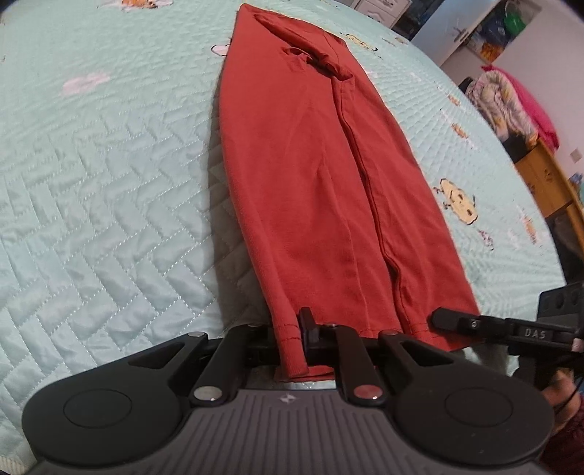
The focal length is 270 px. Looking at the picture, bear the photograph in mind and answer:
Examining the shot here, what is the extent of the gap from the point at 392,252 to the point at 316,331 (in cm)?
12.9

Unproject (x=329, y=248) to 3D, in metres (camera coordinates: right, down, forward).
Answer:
(0.028, 0.000, 0.181)

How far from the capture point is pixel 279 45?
1.082 feet

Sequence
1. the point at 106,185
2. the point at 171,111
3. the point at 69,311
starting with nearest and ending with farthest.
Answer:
the point at 69,311
the point at 106,185
the point at 171,111

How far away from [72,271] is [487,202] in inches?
23.00

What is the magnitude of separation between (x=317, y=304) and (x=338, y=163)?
0.14 meters

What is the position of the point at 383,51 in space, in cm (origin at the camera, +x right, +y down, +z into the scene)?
(30.6, -62.2, 65.5)

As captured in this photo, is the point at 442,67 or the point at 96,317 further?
the point at 442,67

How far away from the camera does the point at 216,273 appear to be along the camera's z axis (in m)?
0.15

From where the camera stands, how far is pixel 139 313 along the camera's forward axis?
0.12 meters

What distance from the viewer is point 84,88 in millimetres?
166

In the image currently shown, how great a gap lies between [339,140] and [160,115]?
170 mm

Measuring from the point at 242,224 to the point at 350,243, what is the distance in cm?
7.5

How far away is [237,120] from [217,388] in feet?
0.69

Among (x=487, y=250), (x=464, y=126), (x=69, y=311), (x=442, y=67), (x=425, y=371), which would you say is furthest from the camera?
(x=442, y=67)

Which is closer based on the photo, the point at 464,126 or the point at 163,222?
the point at 163,222

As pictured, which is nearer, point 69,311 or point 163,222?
point 69,311

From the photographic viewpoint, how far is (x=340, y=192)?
0.21m

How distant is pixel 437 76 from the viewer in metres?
0.90

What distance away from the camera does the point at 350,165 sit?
24.0 centimetres

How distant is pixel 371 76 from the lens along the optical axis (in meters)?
0.44

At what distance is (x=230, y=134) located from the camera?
19.7 cm

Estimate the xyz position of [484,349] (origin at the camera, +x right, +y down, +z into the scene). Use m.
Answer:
(0.214, 0.110, 0.223)
